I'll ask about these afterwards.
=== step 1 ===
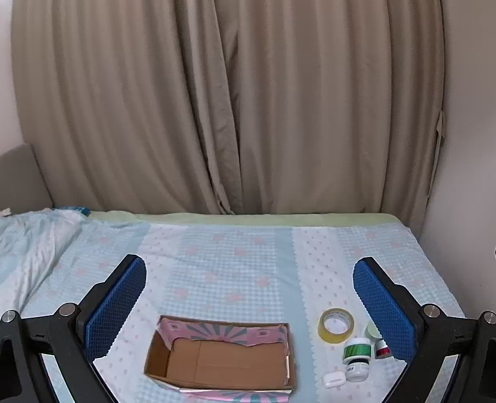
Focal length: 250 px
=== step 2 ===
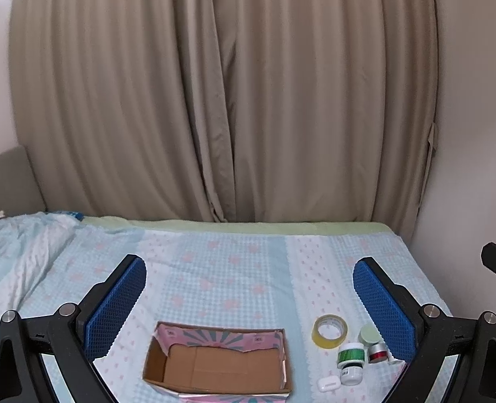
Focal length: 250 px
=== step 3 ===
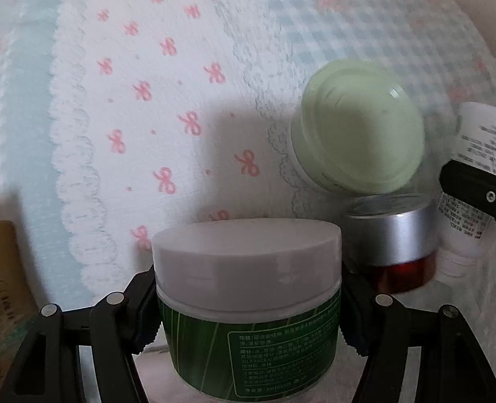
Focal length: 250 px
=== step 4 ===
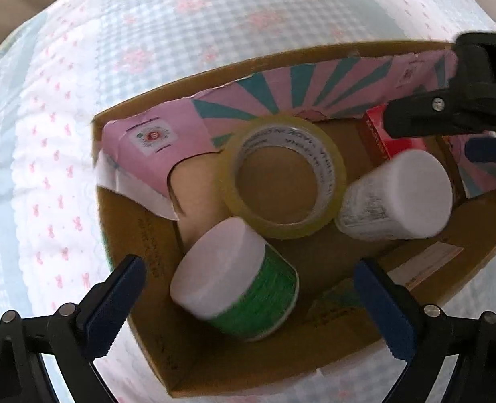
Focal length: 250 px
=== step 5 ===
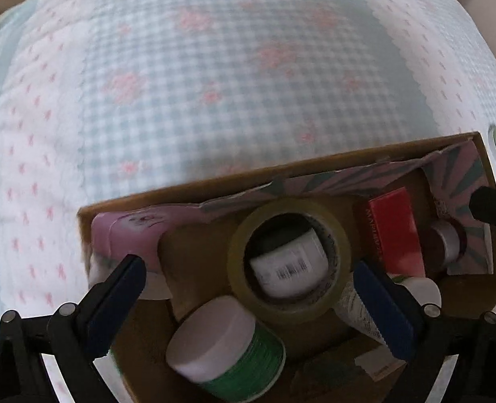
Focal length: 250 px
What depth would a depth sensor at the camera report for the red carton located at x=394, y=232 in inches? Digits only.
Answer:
7.0
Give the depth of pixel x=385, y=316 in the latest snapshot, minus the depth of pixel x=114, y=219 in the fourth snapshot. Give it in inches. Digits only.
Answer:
-1.8
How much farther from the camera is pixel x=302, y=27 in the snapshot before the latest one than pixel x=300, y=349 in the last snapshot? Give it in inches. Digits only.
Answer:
2.7
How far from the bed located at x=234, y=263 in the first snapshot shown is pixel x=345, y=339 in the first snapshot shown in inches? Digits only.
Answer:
18.4
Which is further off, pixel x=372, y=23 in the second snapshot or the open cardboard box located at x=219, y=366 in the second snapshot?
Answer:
pixel x=372, y=23 in the second snapshot
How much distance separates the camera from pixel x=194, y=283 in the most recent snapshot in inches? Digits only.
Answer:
7.1
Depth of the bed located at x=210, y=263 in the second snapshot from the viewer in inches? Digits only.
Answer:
35.0
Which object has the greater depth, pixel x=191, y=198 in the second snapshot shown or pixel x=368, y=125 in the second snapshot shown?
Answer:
pixel x=191, y=198 in the second snapshot shown
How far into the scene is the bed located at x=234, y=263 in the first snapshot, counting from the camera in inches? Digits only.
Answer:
34.4
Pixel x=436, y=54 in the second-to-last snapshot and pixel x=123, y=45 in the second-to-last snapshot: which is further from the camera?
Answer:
pixel x=123, y=45 in the second-to-last snapshot
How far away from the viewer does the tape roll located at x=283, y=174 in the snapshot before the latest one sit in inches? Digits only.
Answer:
8.1
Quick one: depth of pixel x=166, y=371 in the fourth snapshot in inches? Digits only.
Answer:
4.1
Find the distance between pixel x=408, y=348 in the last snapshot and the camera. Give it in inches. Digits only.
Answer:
2.3
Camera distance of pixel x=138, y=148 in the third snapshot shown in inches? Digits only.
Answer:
5.5
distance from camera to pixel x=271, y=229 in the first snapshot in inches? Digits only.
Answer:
39.2
